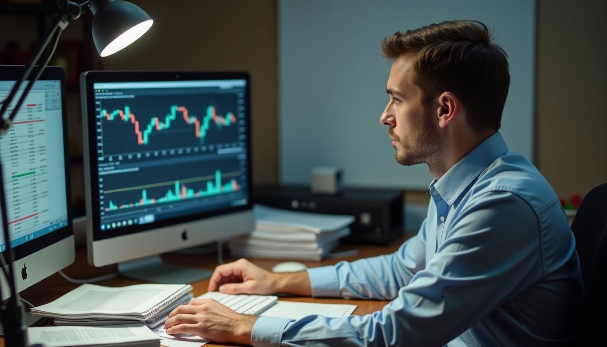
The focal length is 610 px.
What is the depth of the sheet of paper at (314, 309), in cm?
143.7
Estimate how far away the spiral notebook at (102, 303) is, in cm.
132.9
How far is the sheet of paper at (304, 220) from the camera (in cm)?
199.6
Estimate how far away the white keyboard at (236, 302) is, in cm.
145.9
